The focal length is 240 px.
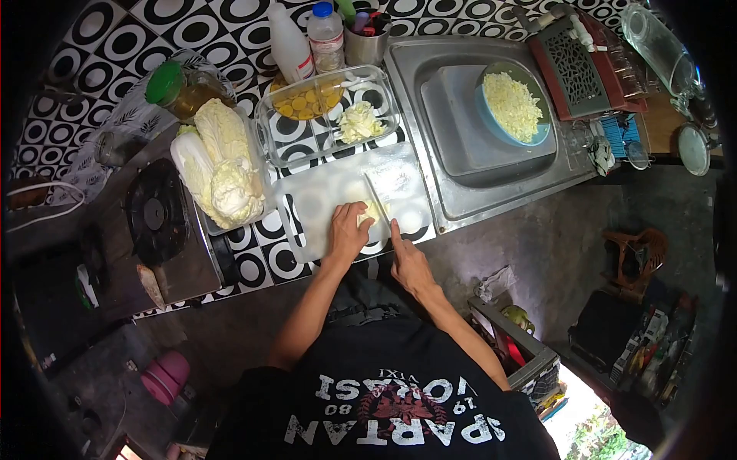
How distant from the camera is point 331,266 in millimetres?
431

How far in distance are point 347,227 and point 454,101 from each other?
0.374 metres

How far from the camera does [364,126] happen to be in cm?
45.0

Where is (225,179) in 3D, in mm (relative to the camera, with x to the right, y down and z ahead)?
(-232, -82, 323)

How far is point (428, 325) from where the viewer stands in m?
0.400

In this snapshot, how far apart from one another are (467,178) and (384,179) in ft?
0.850

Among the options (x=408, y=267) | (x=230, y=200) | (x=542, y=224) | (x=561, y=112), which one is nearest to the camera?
(x=230, y=200)

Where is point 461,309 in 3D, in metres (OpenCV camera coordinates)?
(0.613, 0.521, 1.431)

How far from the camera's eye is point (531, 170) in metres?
0.604

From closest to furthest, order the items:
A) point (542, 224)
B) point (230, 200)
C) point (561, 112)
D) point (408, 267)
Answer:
point (230, 200)
point (408, 267)
point (561, 112)
point (542, 224)

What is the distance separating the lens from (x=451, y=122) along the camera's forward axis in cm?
48.6

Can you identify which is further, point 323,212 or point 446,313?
point 323,212

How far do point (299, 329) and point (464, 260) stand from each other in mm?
1264

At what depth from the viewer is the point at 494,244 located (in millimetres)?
1420

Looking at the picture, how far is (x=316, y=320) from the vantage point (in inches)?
14.90

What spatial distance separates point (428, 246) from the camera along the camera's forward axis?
1381 mm

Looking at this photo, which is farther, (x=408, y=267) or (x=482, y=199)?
(x=482, y=199)

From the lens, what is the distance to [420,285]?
43.5cm

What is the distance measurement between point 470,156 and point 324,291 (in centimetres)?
42.3

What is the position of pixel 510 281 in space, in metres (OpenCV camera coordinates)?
(1.017, 0.364, 1.467)

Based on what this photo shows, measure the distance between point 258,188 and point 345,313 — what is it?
11.70 inches

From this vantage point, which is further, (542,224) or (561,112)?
(542,224)

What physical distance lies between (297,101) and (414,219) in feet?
1.249
